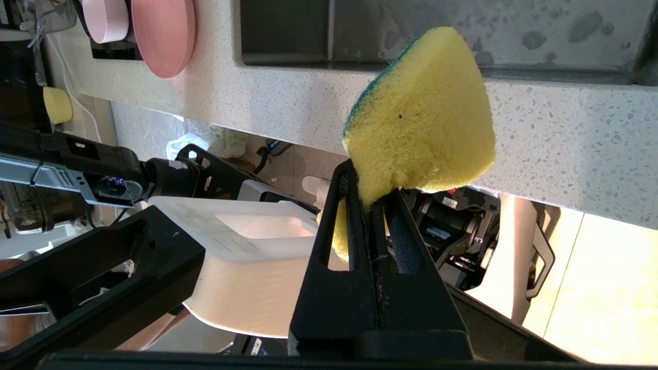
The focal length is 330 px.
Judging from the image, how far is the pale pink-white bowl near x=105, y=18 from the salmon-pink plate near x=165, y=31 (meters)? 0.176 m
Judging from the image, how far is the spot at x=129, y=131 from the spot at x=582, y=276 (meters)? 3.537 m
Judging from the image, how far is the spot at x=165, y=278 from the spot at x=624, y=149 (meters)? 0.363 m
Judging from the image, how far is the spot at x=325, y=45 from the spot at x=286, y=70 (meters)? 0.240 m
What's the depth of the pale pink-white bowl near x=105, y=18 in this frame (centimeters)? 67.0 cm
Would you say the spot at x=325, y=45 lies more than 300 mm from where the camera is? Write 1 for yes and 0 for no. 1
